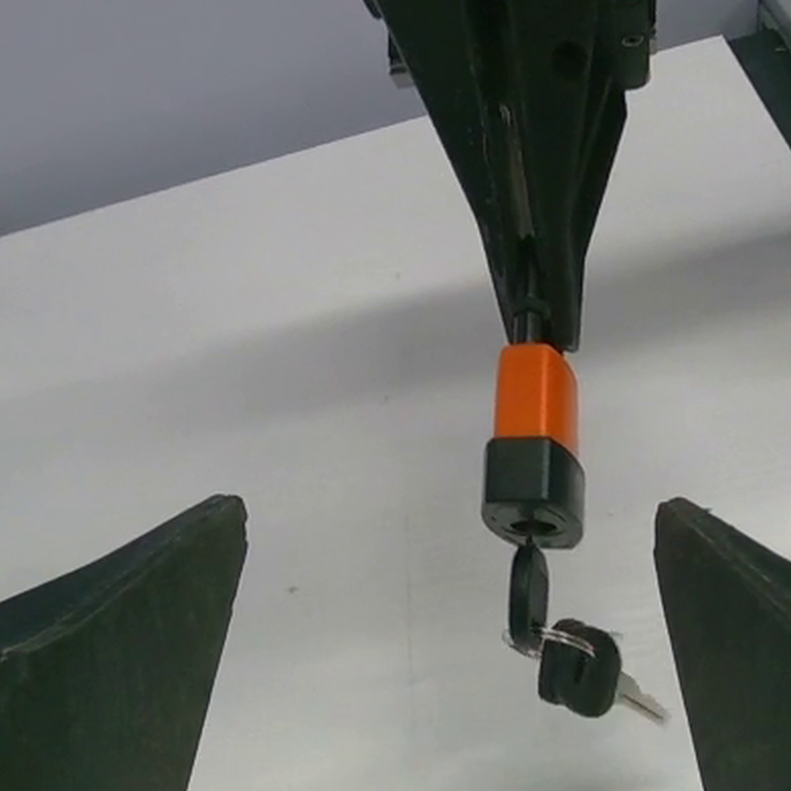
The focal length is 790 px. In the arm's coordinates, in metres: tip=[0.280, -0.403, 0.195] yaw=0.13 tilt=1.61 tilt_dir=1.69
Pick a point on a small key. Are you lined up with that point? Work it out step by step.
Small key: pixel (585, 680)
Where the gripper would land if lowered vertically: (499, 616)
Offset right in the picture ≈ 0.014 m
Offset up in the picture ≈ -0.006 m
Picture right, in the arm's axes = (cos(yaw), sin(yaw)) = (cos(0.13), sin(0.13)) = (0.992, 0.130)
Picture up, in the arm's axes = (-sin(yaw), cos(yaw)) = (-0.130, 0.992)
Move = offset right × picture right + offset up × picture up = 0.014 × (0.992, 0.130) + (-0.006) × (-0.130, 0.992) = (0.015, -0.004) m
Goal = tip + move = (0.280, -0.403) + (0.015, -0.004) = (0.295, -0.407) m
Length of the move = √(0.015² + (-0.004)²) = 0.016 m
Lined up (within 0.02 m)? 0.016 < 0.02, so yes
